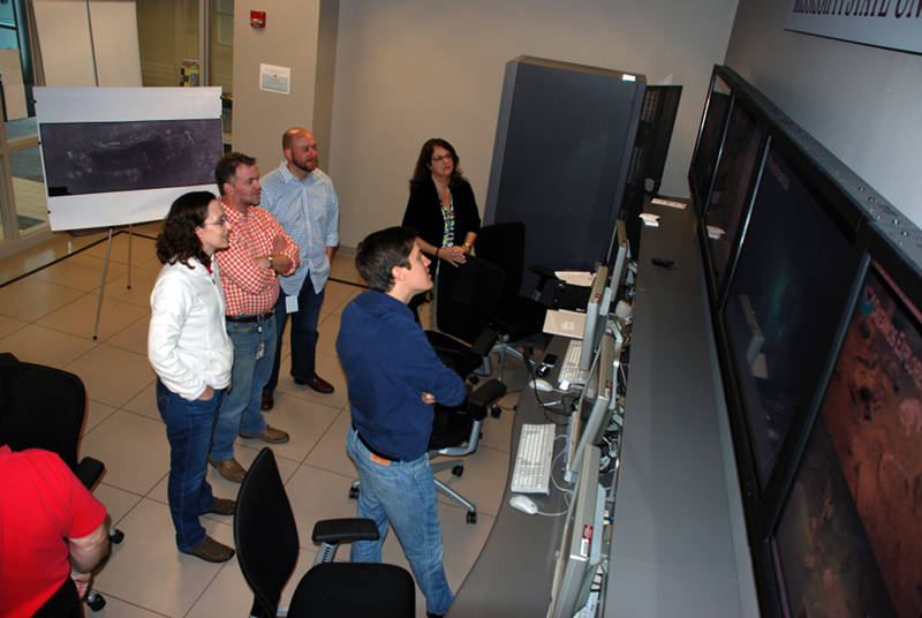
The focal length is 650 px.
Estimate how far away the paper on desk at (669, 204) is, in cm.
449.0
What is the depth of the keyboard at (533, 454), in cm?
253.9
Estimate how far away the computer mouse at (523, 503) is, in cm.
231.6
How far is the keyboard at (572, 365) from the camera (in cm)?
312.0
